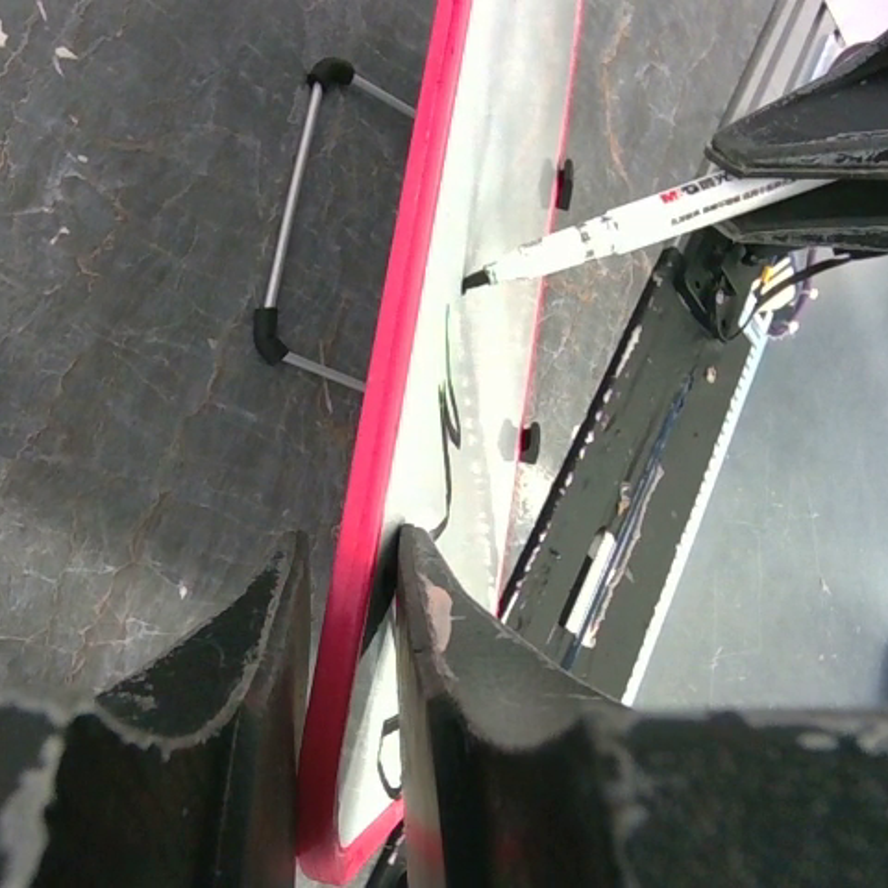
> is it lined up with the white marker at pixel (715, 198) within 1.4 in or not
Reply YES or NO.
NO.
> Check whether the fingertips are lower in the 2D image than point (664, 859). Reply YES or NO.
NO.
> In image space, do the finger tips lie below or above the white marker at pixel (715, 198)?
Below.
